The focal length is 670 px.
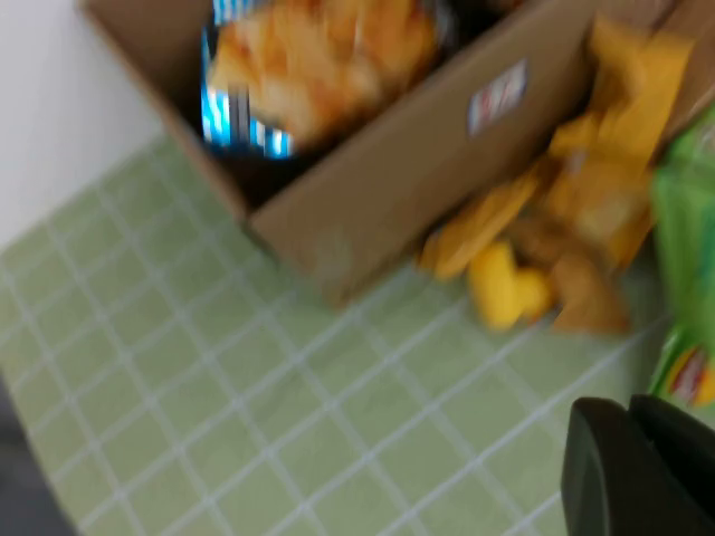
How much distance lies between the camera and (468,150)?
14.39 inches

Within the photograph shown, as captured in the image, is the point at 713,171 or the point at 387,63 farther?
the point at 387,63

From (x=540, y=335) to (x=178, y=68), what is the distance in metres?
0.300

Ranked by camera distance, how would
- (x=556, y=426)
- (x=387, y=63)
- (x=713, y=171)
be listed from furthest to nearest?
(x=387, y=63) > (x=556, y=426) > (x=713, y=171)

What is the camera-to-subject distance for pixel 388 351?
421 millimetres

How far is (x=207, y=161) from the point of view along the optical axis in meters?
0.331

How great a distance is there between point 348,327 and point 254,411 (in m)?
0.080

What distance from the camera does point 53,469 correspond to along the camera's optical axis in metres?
0.453

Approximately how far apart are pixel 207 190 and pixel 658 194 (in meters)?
0.310

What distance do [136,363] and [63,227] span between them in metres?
0.137

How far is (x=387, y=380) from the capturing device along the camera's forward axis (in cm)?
41.4

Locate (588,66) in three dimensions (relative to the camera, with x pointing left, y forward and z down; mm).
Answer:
(-131, 379, -118)

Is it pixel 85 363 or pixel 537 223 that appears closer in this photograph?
pixel 537 223

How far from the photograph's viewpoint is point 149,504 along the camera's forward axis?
425 millimetres

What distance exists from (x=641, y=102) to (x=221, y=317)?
28.8 cm

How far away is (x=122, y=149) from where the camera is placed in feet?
1.699

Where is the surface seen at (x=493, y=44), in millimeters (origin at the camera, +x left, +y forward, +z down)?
(-64, 311, -107)

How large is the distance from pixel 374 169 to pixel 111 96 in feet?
0.815

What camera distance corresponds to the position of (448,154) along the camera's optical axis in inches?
13.97

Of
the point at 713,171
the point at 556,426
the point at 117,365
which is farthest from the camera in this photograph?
the point at 117,365

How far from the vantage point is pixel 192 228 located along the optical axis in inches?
19.47

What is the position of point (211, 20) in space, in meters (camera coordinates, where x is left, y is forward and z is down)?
(0.094, 0.450, -0.170)

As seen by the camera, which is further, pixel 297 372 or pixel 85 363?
pixel 85 363
